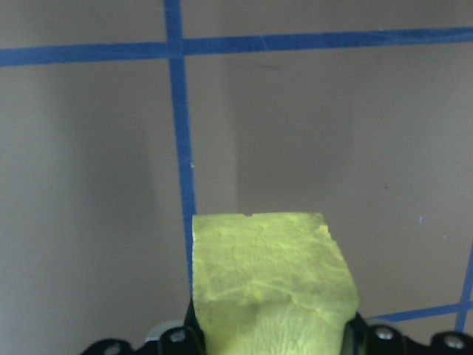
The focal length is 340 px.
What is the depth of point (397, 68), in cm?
23.8
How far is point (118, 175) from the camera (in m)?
0.236
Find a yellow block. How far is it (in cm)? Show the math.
Location: (275, 292)
Edges: (194, 284), (354, 284)
Size in the image = 354 - 194 = 160 px
True size ≈ 5.7 cm
Depth = focal length × true size / size in the image = 340 × 5.7 / 160 = 12.1 cm
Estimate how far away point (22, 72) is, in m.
0.207
